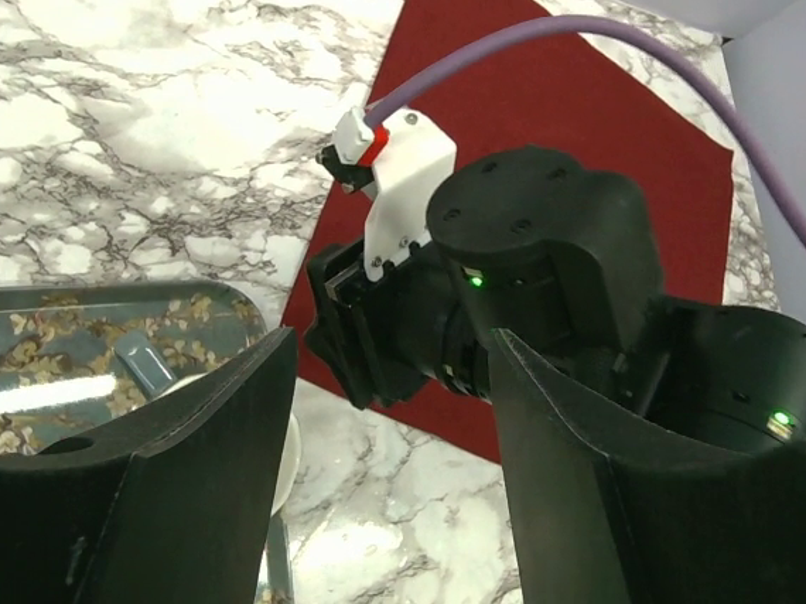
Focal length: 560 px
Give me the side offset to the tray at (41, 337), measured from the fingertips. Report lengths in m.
Left 0.230 metres
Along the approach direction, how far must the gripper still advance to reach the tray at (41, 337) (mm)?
110 millimetres
